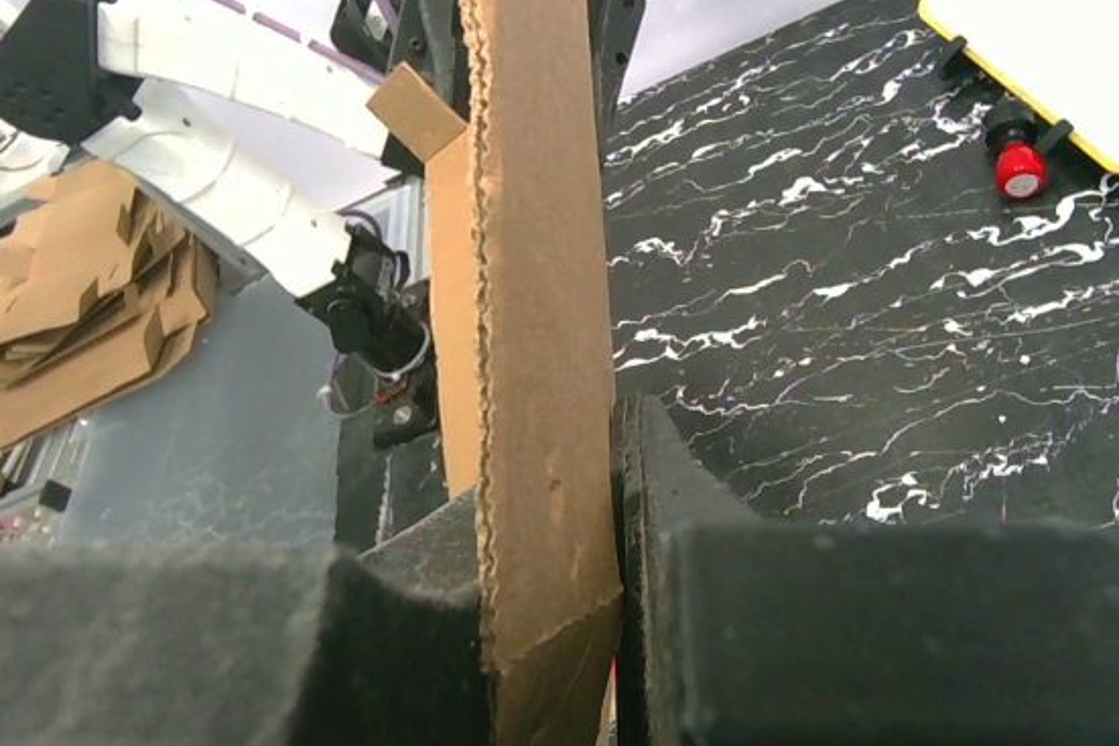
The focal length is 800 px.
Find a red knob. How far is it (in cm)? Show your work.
Location: (1022, 169)
Edges: (1021, 143), (1021, 198)
Apparent span = 198 - 143 = 55 px
Actual span ≈ 4.2 cm
Distance from the camera = focal length · actual span / apparent span = 800 · 4.2 / 55 = 61.1 cm
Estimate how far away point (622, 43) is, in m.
0.443
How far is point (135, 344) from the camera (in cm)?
96.7
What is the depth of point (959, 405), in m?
0.543
